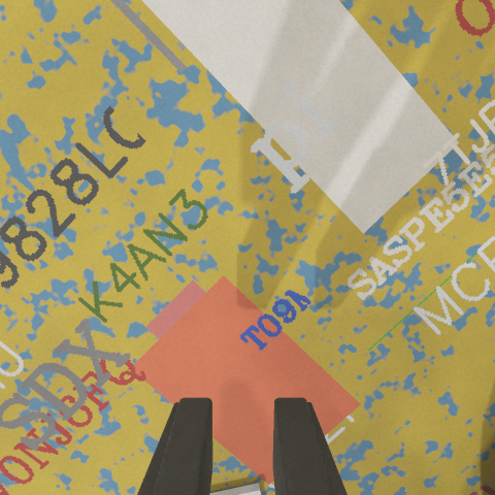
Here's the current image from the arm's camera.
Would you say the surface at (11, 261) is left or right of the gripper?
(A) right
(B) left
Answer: (B)
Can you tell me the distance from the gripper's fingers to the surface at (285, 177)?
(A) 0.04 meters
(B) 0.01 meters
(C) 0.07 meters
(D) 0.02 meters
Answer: (C)
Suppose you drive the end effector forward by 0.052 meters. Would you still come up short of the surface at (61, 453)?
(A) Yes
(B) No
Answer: (B)
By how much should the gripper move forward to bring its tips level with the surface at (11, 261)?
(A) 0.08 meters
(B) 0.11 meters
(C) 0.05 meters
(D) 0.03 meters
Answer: (D)
